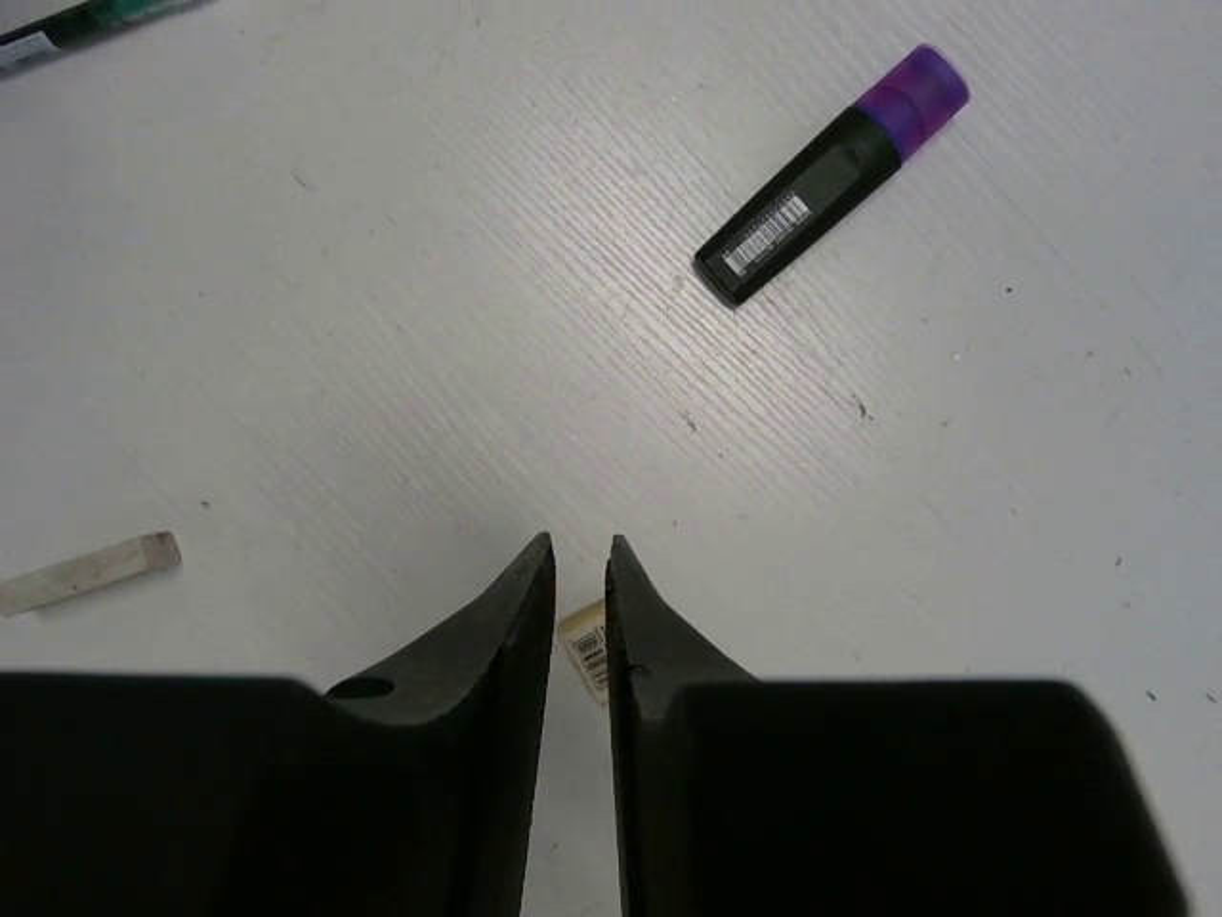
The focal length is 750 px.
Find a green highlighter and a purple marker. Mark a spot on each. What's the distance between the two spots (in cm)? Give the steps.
Green highlighter: at (48, 33), depth ≈ 25.9 cm
Purple marker: at (863, 148), depth ≈ 24.9 cm
Difference in the image plane ≈ 28.5 cm
Depth difference = 25.9 − 24.9 = 1.0 cm
Distance = √(difference in the image plane² + depth difference²) = √(28.5² + 1.0²) = 28.5 cm
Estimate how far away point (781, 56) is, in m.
0.262
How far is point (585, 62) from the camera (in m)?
0.262
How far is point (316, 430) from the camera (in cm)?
26.8
